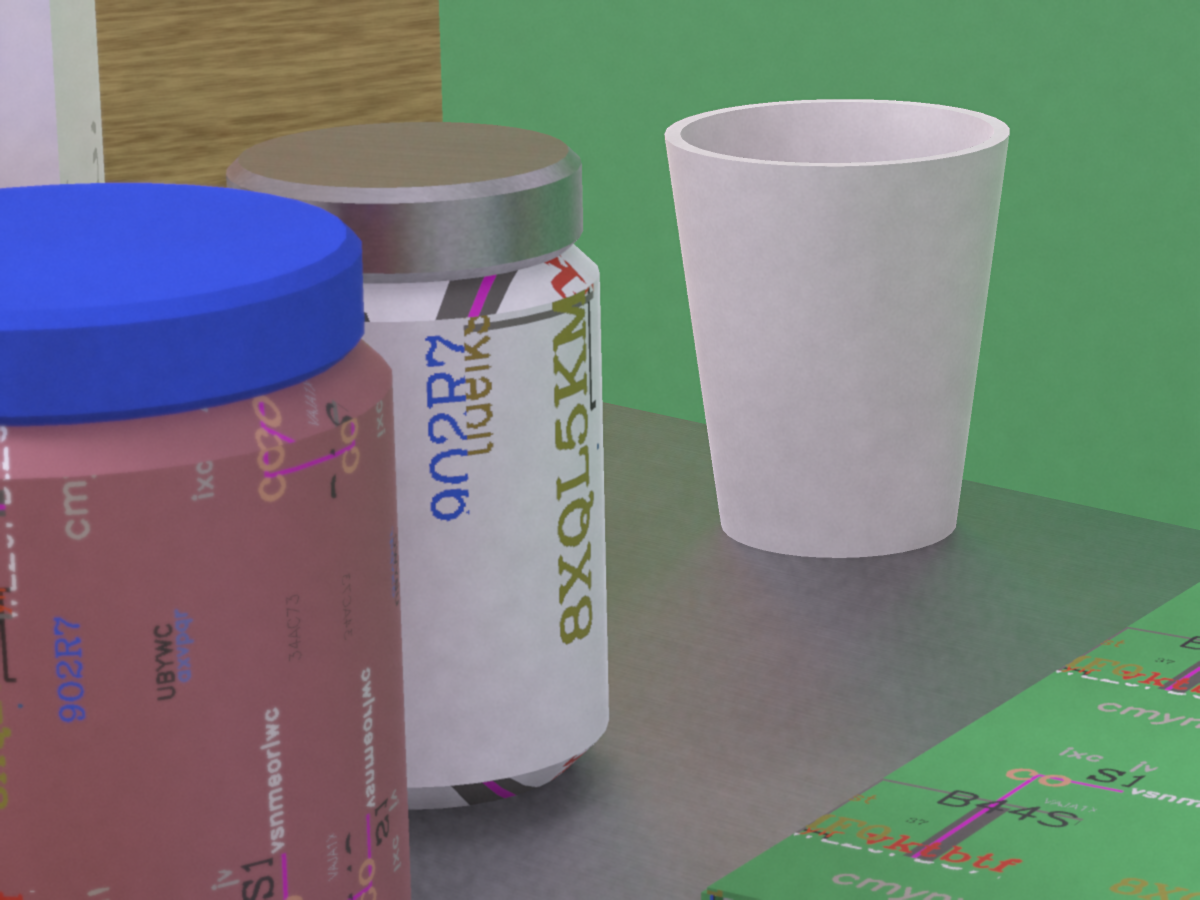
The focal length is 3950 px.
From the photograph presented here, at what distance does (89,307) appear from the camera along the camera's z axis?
48.7cm

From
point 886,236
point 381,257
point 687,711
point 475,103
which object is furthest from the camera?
point 475,103

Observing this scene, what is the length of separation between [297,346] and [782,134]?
0.298 m

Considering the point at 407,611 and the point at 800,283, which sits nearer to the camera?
the point at 407,611

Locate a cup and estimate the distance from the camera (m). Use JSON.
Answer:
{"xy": [837, 312], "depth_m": 0.738}

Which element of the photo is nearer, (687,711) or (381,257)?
(381,257)

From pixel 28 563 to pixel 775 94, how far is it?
80.6 cm

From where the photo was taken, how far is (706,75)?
4.242 ft

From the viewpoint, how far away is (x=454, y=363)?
60.7cm

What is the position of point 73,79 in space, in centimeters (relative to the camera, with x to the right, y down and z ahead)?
(-8.1, -5.7, 60.3)

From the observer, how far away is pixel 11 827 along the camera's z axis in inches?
19.65

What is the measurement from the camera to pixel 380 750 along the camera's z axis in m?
0.527

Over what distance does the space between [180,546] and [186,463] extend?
0.011m

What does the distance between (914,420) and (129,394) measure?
28.6 cm

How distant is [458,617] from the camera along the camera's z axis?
618 mm

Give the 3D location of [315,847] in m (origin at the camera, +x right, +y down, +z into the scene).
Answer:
(-0.037, 0.052, 0.516)

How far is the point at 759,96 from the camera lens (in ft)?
4.198

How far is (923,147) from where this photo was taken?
2.566ft
